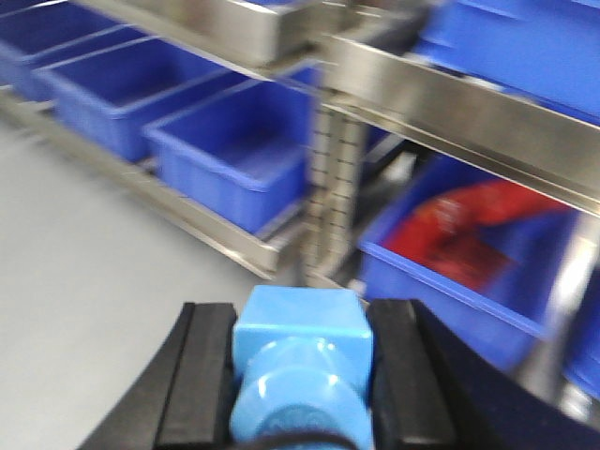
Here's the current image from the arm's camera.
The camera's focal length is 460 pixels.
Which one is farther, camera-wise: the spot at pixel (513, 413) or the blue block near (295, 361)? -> I think the blue block near (295, 361).
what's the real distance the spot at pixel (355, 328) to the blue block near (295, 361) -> About 0.016 m.
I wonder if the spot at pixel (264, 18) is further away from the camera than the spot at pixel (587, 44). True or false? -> True.
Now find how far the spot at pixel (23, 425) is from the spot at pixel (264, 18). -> It comes to 1.123 m.
